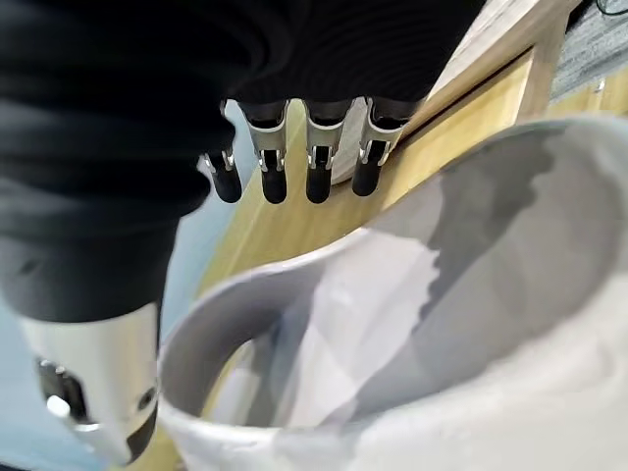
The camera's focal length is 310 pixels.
<question>Who's farther from the camera here, the spot at pixel (95, 352) or the spot at pixel (424, 287)?</question>
<answer>Of the two, the spot at pixel (95, 352) and the spot at pixel (424, 287), the farther is the spot at pixel (424, 287).</answer>
<question>How far away does the spot at pixel (333, 131) sit from the point where this was shot?</question>
<answer>The spot at pixel (333, 131) is at a depth of 141 mm.</answer>
<question>Looking from the camera, how much further away is the spot at pixel (617, 154) than the spot at pixel (285, 67)?</question>
<answer>The spot at pixel (617, 154) is more remote from the camera than the spot at pixel (285, 67) by 21 mm.</answer>
<question>More than 100 mm between the camera and the spot at pixel (276, 183)?</question>
<answer>Yes</answer>
<question>Range to the spot at pixel (618, 243)?</question>
<answer>The photo places the spot at pixel (618, 243) at a depth of 87 mm.</answer>
